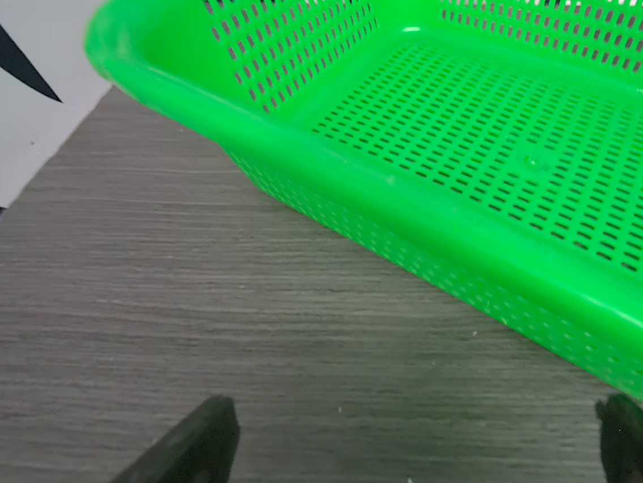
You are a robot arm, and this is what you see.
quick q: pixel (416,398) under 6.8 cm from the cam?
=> no
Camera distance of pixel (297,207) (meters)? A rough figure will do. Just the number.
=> 0.21
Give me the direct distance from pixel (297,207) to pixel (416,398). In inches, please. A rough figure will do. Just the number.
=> 4
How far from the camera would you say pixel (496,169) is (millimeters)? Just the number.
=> 206
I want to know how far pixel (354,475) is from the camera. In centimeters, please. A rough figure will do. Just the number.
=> 15
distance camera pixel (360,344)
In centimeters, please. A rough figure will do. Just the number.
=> 17
